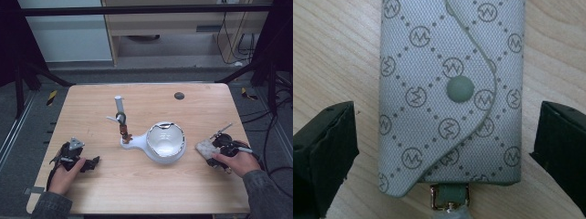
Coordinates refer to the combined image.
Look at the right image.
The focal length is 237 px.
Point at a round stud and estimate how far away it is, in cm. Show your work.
Location: (459, 89)
Opposite edges: (446, 88), (473, 88)
Apparent span = 473 - 446 = 27 px
True span: about 1.1 cm
Depth = focal length * true span / apparent span = 237 * 1.1 / 27 = 9.7 cm
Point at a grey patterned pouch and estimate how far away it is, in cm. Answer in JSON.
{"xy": [451, 77], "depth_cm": 9.4}
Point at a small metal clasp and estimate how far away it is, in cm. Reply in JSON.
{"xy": [448, 196], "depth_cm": 10.9}
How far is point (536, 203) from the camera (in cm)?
11.9
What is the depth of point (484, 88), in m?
0.094
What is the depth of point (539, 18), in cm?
12.0
